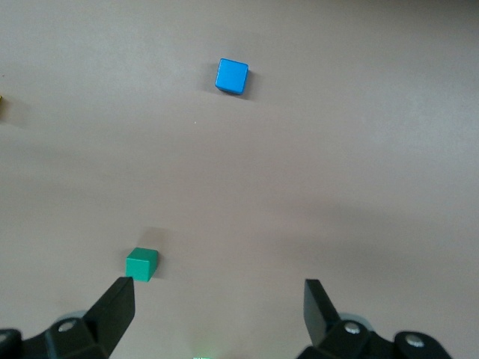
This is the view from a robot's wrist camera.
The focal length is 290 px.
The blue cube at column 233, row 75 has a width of 2.1 in.
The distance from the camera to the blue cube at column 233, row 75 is 20.0 in.
